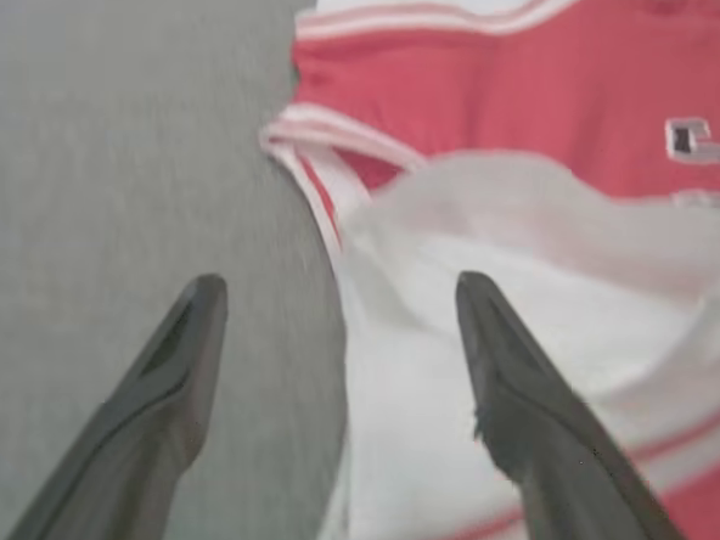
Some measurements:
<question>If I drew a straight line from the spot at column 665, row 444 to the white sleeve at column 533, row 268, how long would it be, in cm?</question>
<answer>Around 5.7 cm, point to point.</answer>
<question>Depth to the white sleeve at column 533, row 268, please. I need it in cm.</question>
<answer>Depth: 17.6 cm.</answer>
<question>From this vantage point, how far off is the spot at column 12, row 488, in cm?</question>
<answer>That's 14.0 cm.</answer>
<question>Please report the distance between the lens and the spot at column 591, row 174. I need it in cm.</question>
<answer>I'd estimate 20.9 cm.</answer>
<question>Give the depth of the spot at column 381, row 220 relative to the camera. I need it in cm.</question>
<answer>Maybe 17.5 cm.</answer>
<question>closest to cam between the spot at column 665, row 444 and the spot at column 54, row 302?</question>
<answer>It's the spot at column 665, row 444.</answer>
